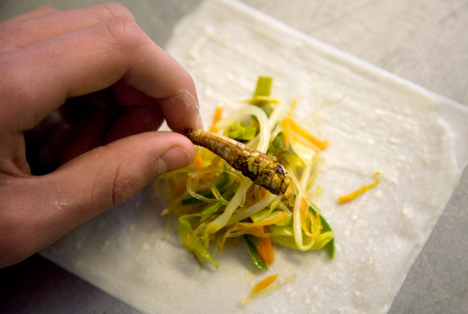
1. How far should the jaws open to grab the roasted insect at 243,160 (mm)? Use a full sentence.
For the roasted insect at 243,160, the width is 11 millimetres.
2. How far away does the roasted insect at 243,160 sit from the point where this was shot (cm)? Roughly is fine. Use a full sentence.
The camera sees the roasted insect at 243,160 at a depth of 25 centimetres.
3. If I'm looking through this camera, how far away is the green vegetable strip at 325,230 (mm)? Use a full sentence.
The depth of the green vegetable strip at 325,230 is 278 millimetres.
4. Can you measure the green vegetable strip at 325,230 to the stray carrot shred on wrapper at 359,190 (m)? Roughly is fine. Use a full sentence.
Going straight from the green vegetable strip at 325,230 to the stray carrot shred on wrapper at 359,190 covers 0.03 metres.
